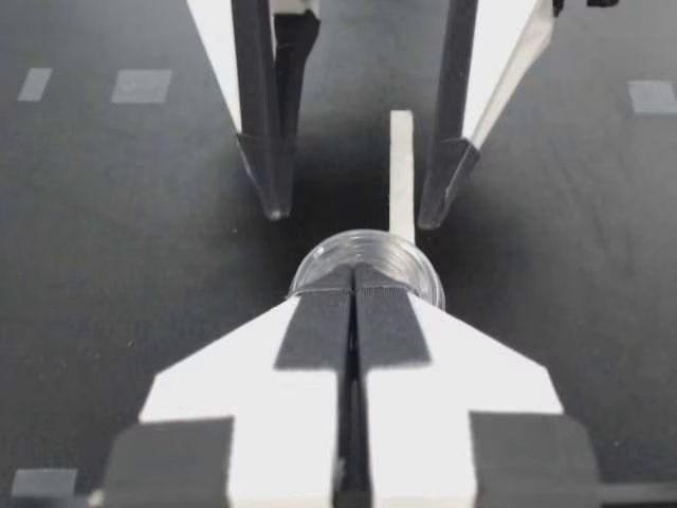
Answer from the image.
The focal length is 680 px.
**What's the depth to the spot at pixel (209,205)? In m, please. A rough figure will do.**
0.25 m.

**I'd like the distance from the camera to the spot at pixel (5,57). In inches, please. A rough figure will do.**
11 in.

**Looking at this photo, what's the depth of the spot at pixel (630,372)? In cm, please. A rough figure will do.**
21 cm.

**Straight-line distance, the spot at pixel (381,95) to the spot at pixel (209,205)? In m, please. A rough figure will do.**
0.08 m.

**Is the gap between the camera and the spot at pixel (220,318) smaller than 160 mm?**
No.

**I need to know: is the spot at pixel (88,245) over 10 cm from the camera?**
Yes.

